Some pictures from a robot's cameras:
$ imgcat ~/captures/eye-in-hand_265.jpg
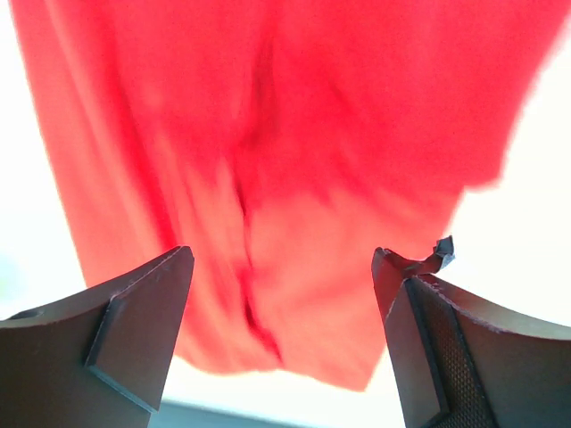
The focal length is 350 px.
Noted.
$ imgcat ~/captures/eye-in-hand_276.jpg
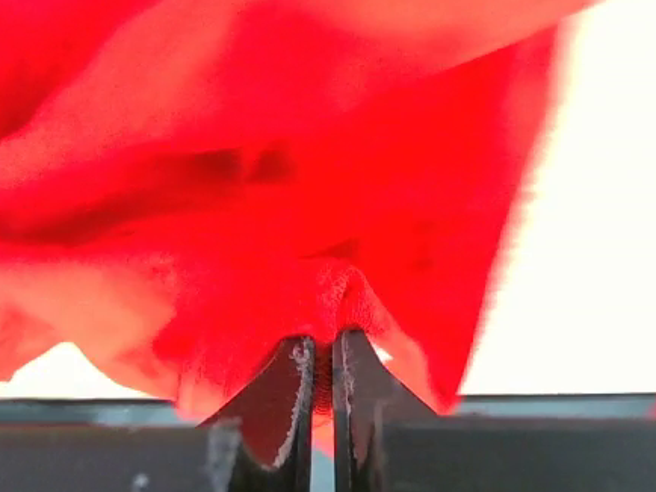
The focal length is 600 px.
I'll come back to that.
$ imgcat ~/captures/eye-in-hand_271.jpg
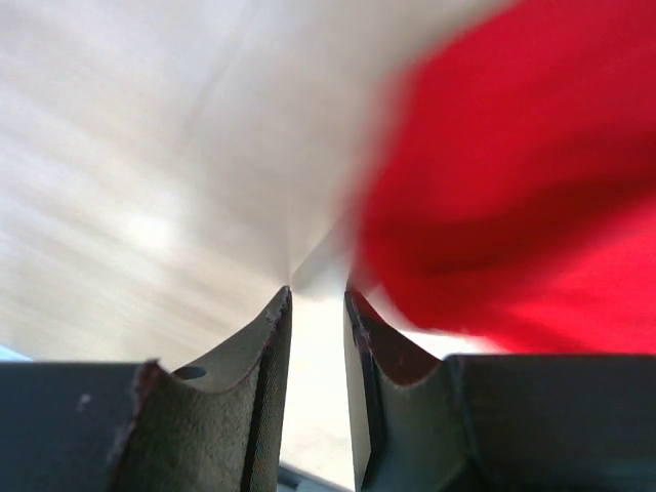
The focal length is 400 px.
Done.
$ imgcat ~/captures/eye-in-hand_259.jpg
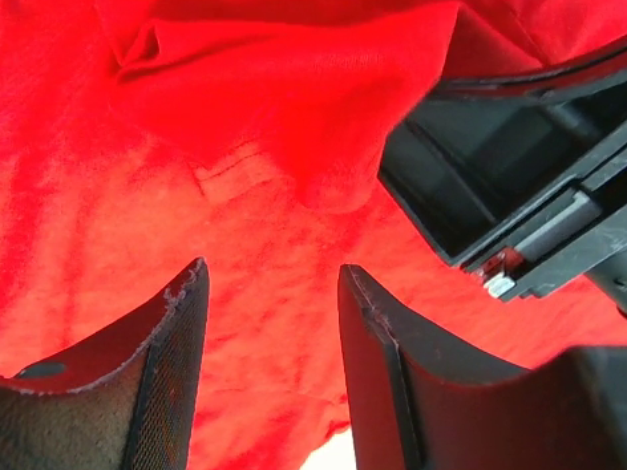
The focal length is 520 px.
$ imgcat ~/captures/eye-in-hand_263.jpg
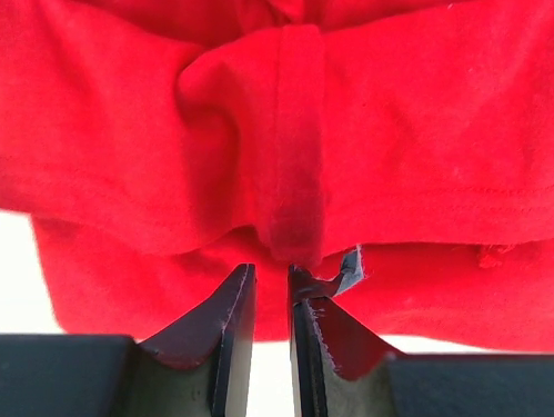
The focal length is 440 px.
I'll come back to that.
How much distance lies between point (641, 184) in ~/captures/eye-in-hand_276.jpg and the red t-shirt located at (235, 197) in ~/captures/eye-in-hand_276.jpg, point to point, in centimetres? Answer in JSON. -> {"value_cm": 20.7}
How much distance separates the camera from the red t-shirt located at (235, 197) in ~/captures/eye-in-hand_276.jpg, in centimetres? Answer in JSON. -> {"value_cm": 22.2}
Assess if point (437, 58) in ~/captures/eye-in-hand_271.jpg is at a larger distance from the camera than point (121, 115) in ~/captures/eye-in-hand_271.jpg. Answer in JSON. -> {"value": false}
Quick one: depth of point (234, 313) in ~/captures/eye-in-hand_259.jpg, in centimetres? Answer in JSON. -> {"value_cm": 26.7}
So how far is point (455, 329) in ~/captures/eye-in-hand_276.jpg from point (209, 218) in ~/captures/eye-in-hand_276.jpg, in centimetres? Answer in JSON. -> {"value_cm": 14.9}
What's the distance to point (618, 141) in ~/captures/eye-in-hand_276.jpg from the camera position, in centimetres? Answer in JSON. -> {"value_cm": 27.8}
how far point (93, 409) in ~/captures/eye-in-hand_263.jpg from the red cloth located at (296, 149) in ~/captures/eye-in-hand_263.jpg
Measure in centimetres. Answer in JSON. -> {"value_cm": 9.3}
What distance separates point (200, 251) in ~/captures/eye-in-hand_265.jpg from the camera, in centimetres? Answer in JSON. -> {"value_cm": 21.4}
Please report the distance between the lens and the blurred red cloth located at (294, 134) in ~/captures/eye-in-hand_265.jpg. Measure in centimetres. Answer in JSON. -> {"value_cm": 16.0}
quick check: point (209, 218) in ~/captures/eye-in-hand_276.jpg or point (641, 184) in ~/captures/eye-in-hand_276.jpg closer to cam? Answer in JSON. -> {"value": "point (209, 218) in ~/captures/eye-in-hand_276.jpg"}
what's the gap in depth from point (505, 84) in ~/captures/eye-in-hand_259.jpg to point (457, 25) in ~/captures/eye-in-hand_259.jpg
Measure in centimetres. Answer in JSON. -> {"value_cm": 3.7}
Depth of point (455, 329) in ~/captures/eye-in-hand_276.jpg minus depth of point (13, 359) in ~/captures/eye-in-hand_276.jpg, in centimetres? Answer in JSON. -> {"value_cm": 7.2}
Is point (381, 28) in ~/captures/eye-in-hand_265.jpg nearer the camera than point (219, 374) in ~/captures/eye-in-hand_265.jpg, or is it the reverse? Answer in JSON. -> {"value": "point (381, 28) in ~/captures/eye-in-hand_265.jpg"}
